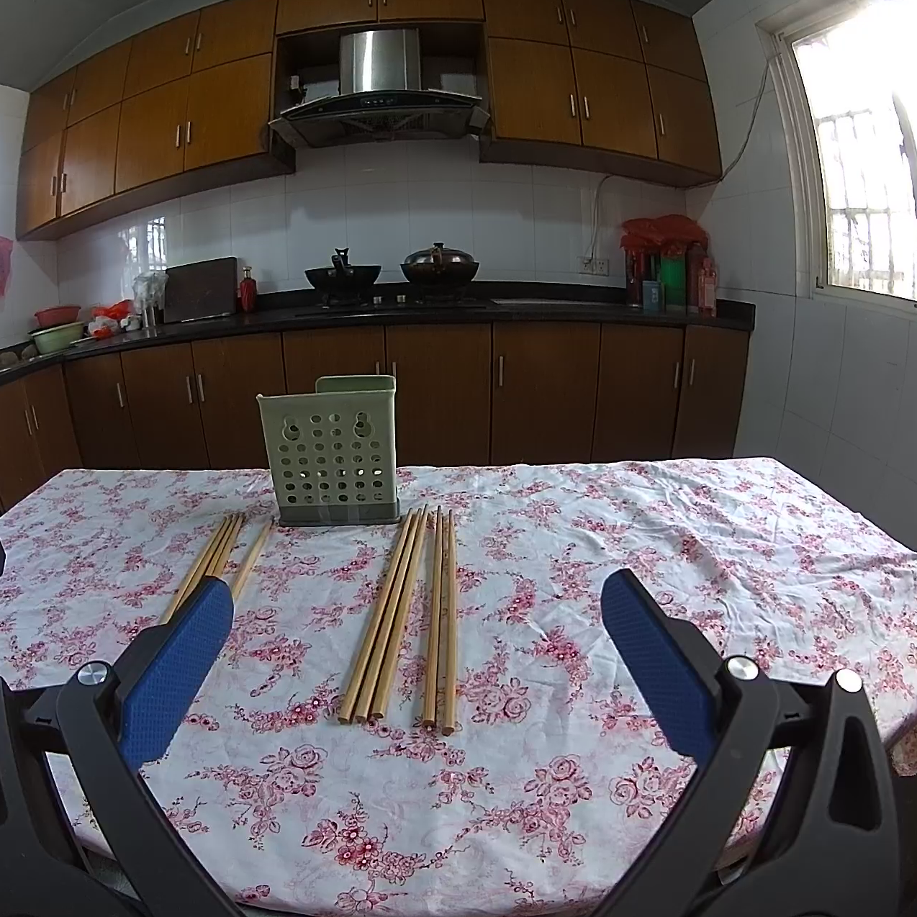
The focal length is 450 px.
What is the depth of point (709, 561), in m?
0.329
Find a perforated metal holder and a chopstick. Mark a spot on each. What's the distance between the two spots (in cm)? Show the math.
Perforated metal holder: pixel (329, 441), depth: about 40.3 cm
Chopstick: pixel (401, 542), depth: about 39.7 cm
Offset in the image plane: about 11.3 cm
Depth offset = 40.3 - 39.7 = 0.6 cm
Distance = sqrt(offset in the image plane^2 + depth offset^2) = sqrt(11.3^2 + 0.6^2) = 11.3 cm
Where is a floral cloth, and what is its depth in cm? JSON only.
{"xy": [528, 808], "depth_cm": 16.4}
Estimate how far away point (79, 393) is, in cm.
152.0
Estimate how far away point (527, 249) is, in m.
1.842
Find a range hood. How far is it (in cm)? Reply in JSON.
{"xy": [381, 104], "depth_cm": 126.9}
